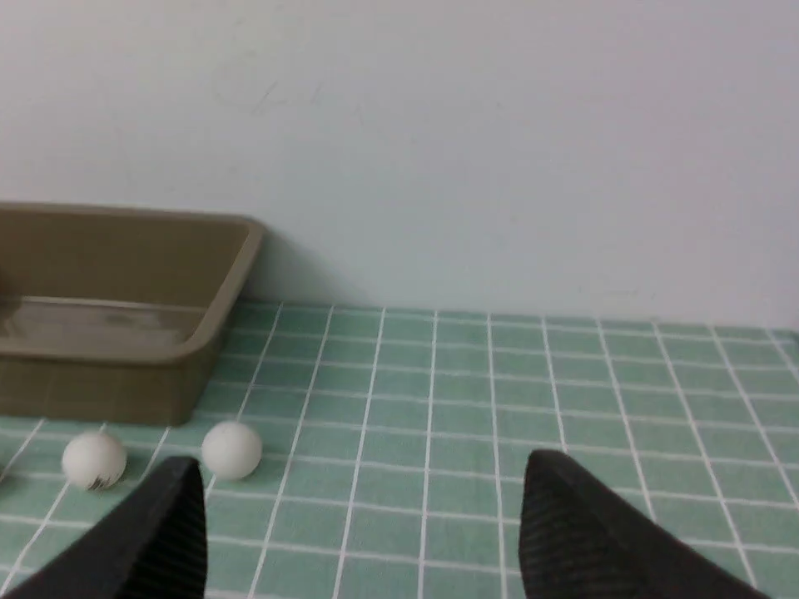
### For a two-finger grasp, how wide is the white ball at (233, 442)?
3.9 cm.

